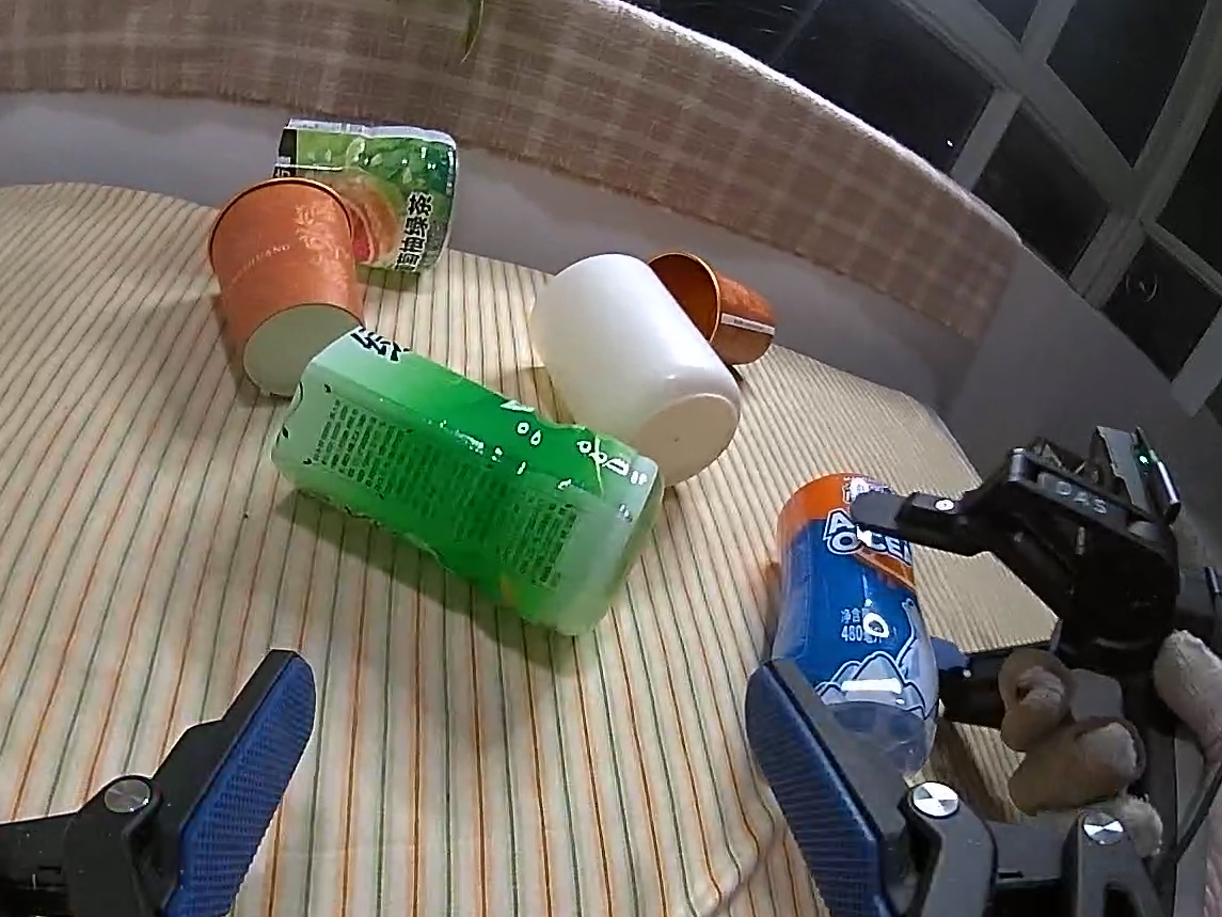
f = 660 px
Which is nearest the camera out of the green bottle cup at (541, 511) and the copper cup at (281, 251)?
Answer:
green bottle cup
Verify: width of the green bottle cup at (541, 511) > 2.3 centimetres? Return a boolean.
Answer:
True
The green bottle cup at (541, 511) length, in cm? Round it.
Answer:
11
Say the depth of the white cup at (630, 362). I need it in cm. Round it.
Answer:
26
